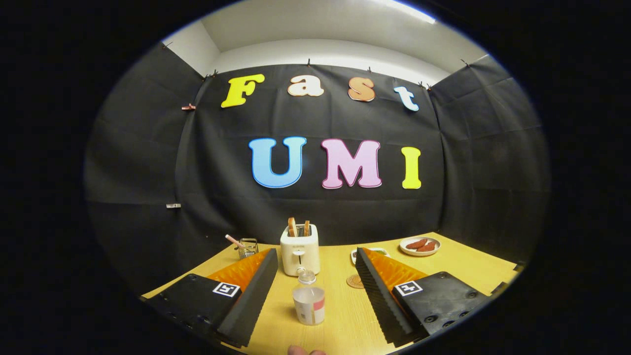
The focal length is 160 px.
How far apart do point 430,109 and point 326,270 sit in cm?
156.3

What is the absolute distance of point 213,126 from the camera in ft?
2.510

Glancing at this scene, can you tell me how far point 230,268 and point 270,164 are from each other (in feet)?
2.487

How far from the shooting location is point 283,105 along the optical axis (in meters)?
0.841

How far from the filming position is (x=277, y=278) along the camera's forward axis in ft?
1.360

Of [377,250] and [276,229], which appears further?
[276,229]

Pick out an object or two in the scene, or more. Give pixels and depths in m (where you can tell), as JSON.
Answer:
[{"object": "round brown coaster", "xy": [354, 281], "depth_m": 0.392}, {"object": "cream toaster", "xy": [300, 250], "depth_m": 0.438}, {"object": "small bottle", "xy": [306, 276], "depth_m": 0.233}, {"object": "glass holder", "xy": [249, 248]}, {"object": "small dish", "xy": [381, 250]}, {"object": "yellow wooden table", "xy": [344, 316]}]

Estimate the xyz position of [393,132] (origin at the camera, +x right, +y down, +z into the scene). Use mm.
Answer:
(474, -384, 936)

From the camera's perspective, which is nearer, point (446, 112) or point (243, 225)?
point (243, 225)

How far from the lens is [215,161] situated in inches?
29.48

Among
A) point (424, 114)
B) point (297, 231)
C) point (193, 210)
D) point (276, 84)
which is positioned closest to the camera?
point (297, 231)

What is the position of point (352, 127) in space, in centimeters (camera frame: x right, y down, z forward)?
(18.9, -38.4, 89.1)

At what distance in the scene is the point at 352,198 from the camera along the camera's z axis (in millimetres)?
854

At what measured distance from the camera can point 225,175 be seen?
75.3 centimetres

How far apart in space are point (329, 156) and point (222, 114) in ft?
2.418

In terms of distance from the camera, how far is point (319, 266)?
46.2cm

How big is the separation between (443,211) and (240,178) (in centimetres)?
142.8

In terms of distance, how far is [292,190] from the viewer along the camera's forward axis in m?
0.811
